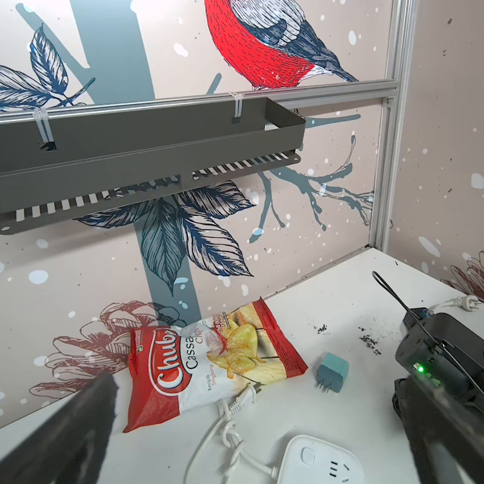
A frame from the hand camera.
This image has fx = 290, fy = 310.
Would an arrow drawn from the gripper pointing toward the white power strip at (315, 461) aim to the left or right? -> right
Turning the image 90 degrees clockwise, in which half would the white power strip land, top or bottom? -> bottom
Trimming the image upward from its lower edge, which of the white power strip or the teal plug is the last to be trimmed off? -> the teal plug
